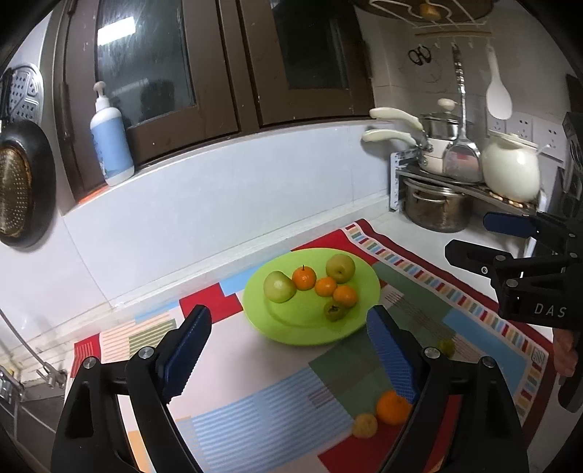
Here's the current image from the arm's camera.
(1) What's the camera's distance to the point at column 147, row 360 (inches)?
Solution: Depth: 2.4 in.
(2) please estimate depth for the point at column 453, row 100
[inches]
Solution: Its depth is about 14.1 in.
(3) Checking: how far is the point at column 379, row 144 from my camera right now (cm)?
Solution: That's 49.8 cm.
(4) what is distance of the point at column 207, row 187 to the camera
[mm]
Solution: It's roughly 352 mm from the lens.
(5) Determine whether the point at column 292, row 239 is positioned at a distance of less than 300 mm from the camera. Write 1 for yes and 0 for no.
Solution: 0
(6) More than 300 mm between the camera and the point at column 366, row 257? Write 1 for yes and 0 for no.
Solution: 1
